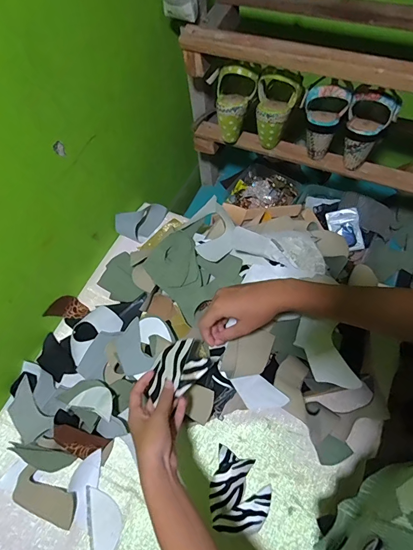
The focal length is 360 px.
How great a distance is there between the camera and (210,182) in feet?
3.391

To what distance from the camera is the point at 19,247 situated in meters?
0.551

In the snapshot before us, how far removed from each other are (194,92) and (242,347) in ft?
1.911

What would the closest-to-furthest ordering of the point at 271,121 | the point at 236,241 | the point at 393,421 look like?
the point at 236,241, the point at 271,121, the point at 393,421

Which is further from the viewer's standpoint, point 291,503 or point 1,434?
point 1,434

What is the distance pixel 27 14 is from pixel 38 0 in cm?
2.9

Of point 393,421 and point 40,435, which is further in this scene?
point 393,421

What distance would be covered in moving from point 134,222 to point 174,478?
0.513 m

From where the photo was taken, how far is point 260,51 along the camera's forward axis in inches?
23.11

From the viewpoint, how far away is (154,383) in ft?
1.666

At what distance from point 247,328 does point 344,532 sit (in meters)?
0.236

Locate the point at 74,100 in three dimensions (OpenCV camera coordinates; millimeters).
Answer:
(-204, -271, 553)

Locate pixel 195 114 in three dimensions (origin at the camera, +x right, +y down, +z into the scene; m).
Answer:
(-0.026, -0.381, 0.844)

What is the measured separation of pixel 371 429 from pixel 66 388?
52.6cm

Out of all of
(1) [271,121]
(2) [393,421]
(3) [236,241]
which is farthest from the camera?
(2) [393,421]

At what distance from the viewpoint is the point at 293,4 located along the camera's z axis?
652mm

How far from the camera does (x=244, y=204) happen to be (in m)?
0.909

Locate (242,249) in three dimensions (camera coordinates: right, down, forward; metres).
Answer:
(0.059, -0.043, 0.590)

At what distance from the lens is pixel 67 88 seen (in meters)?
0.530

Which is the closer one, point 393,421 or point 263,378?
point 263,378

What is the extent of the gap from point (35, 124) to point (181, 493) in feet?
1.678

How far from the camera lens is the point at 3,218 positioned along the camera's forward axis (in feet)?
1.646

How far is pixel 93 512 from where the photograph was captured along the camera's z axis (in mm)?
553
